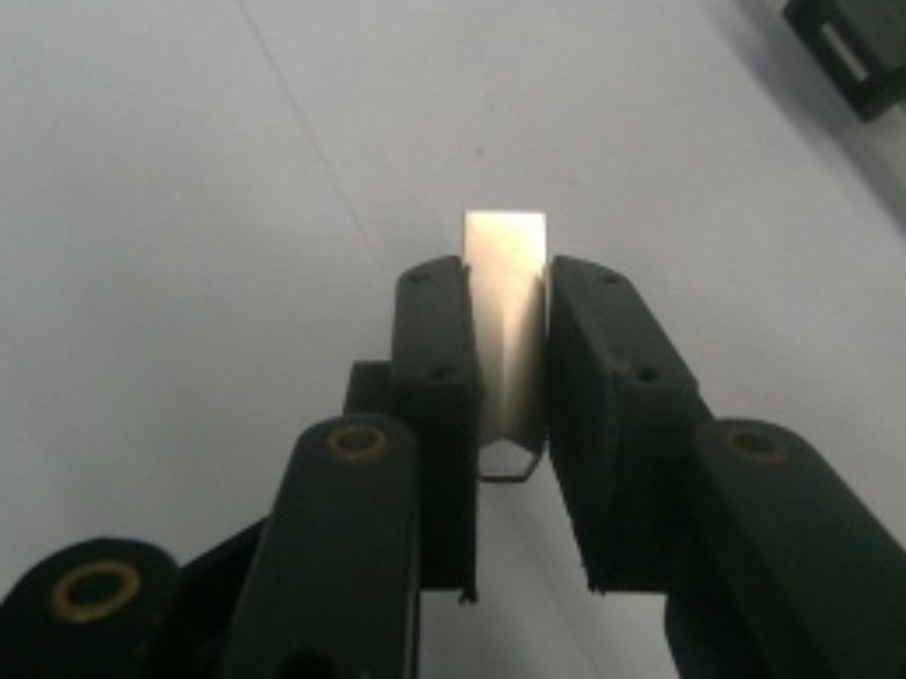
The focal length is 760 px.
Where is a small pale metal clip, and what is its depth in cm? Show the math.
Pixel: (505, 316)
Opposite edges: (505, 211), (505, 481)
Span in the image = 481 - 211 = 270 px
Physical span ≈ 3.4 cm
Depth = focal length × physical span / span in the image = 760 × 3.4 / 270 = 9.6 cm
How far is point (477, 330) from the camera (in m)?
0.10
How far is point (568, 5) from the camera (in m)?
0.15
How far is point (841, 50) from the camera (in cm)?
13.5
